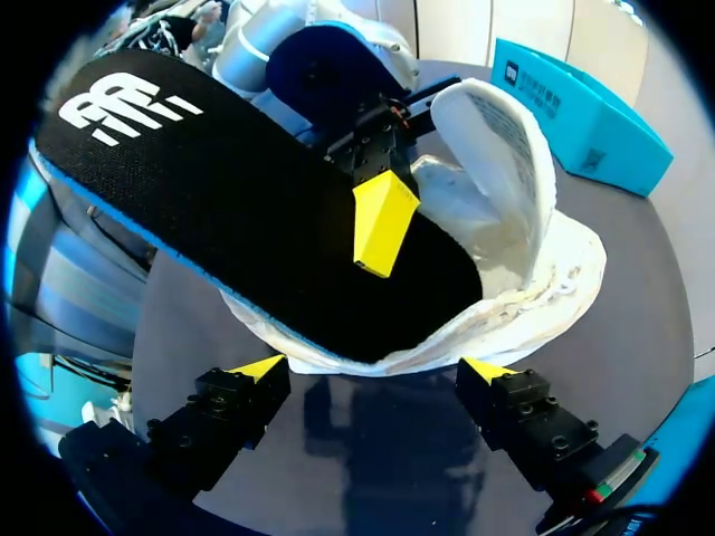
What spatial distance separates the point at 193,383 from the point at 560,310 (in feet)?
1.074

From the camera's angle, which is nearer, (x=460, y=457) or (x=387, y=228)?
(x=387, y=228)

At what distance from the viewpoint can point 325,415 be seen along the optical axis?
0.514 ft

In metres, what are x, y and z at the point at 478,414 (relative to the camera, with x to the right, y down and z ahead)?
(0.049, 0.065, 0.087)

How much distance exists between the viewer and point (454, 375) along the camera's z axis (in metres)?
0.160

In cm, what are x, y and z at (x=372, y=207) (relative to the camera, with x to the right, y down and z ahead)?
(0.0, -2.7, 9.0)

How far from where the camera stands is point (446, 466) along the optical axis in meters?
0.129

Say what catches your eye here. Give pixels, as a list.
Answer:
- blue-edged black insole (246, 212)
- dark counter (368, 480)
- white shoe (537, 269)

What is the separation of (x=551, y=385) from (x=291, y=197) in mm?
228

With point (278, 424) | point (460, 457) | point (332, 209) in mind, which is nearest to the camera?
point (332, 209)

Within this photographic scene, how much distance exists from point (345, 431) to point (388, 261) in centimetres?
13.9

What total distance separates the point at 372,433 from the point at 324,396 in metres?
0.047

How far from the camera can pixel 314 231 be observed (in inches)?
3.08

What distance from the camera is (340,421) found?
0.505ft

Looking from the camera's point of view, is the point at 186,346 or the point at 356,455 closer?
the point at 356,455

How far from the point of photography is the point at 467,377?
104 millimetres

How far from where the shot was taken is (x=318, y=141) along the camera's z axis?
0.136 m

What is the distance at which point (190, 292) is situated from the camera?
0.218m
